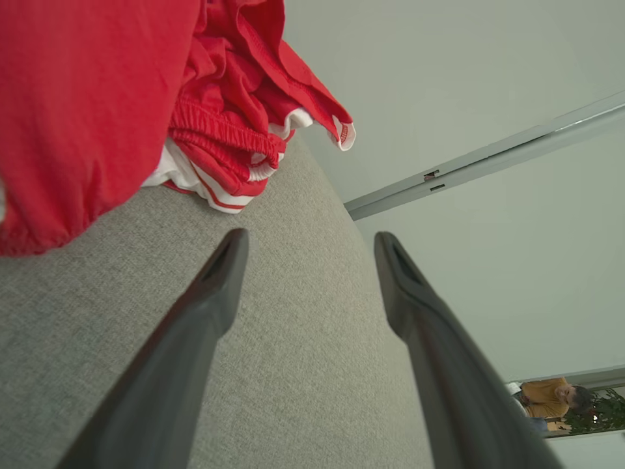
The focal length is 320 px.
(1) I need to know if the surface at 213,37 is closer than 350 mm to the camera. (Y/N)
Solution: Y
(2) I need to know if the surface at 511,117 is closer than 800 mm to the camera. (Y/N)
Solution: Y
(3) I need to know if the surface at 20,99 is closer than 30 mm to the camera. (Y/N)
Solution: N
